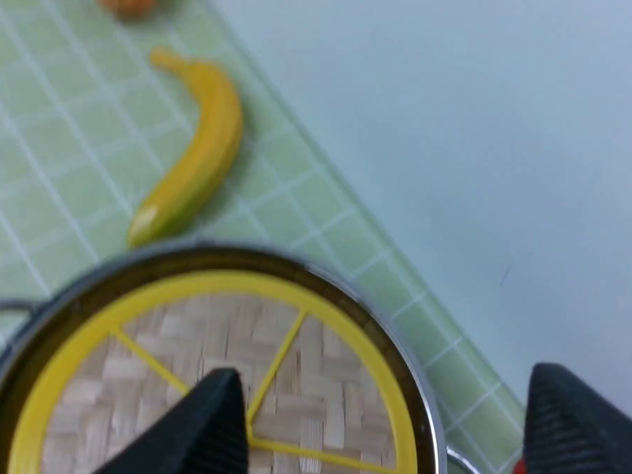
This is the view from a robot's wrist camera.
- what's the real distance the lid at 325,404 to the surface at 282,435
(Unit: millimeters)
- 31mm
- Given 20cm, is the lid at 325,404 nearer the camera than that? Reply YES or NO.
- NO
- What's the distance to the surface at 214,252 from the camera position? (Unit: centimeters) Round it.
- 40cm
